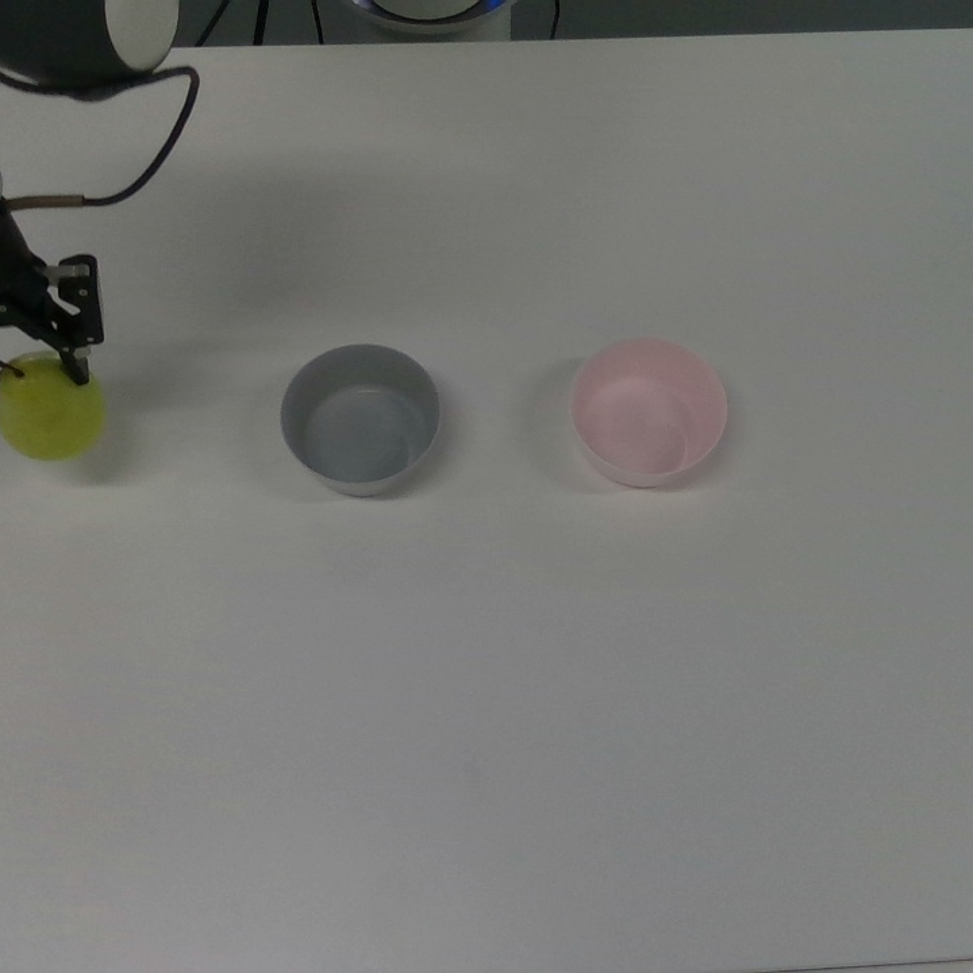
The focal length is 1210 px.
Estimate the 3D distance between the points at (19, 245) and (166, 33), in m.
0.178
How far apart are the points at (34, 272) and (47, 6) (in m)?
0.206
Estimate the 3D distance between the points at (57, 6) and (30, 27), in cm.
1.9
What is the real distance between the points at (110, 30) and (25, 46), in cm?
4.4
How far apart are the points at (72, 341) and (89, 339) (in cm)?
1.4
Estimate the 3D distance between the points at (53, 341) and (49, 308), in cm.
2.1
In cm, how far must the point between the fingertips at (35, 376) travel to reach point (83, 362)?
4.2
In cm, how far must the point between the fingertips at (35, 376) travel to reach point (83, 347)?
4.8
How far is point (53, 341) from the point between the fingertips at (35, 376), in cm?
6.0
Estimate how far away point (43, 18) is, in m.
0.568
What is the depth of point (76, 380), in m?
0.823
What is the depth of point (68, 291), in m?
0.754
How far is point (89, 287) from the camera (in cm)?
74.6
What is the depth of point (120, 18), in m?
0.580
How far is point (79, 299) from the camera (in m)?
0.750
